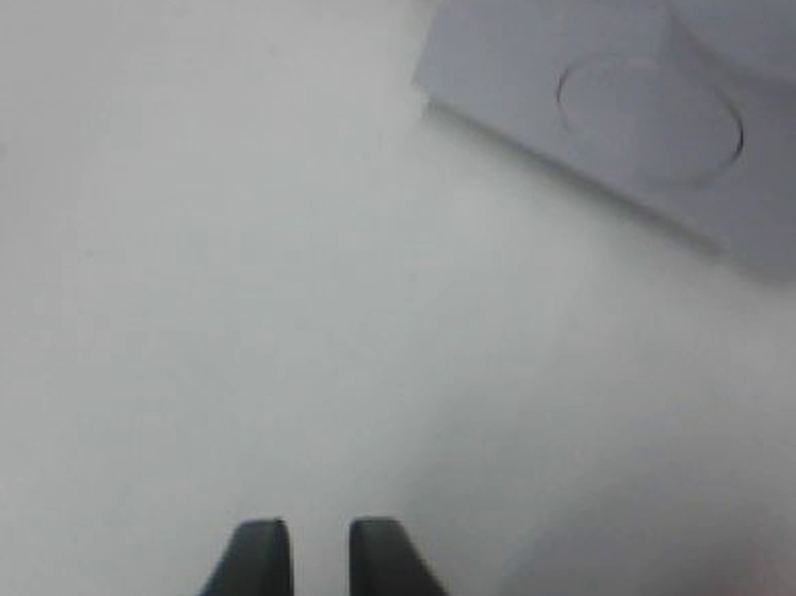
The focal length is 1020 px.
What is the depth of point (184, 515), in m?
0.21
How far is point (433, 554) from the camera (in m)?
0.22
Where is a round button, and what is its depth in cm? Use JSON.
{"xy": [639, 117], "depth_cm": 18.8}
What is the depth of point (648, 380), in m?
0.23
